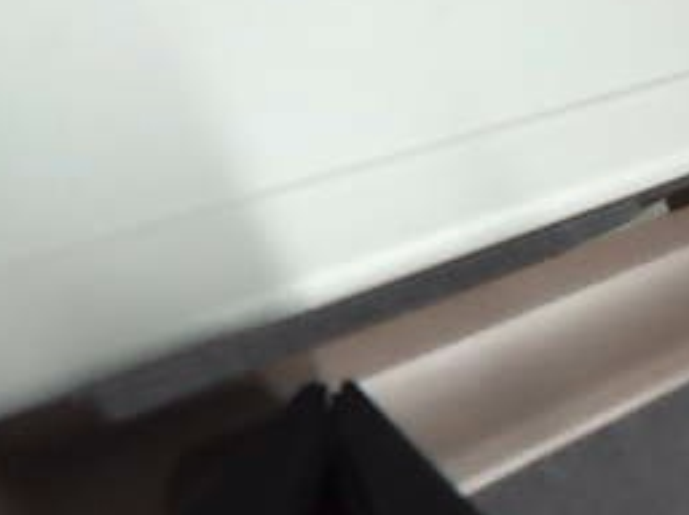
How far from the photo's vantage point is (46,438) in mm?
127

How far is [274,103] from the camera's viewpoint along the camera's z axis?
5.58 inches

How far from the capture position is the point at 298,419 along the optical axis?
0.12 metres

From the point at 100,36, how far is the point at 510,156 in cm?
5.5

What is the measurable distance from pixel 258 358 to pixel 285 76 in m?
0.03

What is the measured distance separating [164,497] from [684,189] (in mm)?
98

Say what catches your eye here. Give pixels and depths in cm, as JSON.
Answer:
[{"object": "handle", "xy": [577, 323], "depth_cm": 16.8}]

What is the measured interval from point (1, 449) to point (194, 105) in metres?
0.04

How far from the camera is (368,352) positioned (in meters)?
0.15

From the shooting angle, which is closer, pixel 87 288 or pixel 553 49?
pixel 87 288

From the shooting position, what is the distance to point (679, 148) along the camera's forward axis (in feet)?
0.56

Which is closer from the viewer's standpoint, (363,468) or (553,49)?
(363,468)

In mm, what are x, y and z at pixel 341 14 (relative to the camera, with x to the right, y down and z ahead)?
(0, -30, 151)

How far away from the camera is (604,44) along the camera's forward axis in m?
0.17

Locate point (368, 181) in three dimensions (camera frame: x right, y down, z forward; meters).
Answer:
(0.003, -0.009, 0.144)

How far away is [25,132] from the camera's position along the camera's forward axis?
12.6 cm

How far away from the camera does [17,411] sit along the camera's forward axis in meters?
0.12
